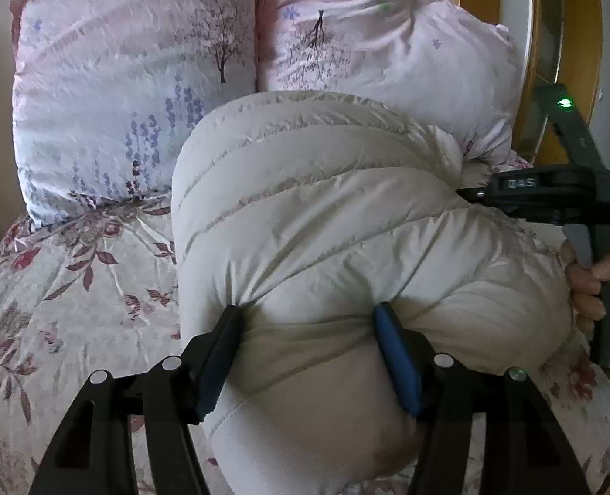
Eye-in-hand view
[INFO] depth of the surface at column 281, row 66: 28 centimeters
[INFO] the surface at column 438, row 108 depth from viewpoint: 31 centimeters
[INFO] farther item, the pink pillows at column 136, row 89 vs the white puffer jacket at column 332, row 228: the pink pillows
[INFO] camera-to-surface at column 366, row 289 distance: 11 centimeters
[INFO] 3D distance between the pink pillows at column 136, row 89 and the surface at column 227, row 82: 11 centimeters
[INFO] the surface at column 379, row 31 camera depth: 27 centimeters
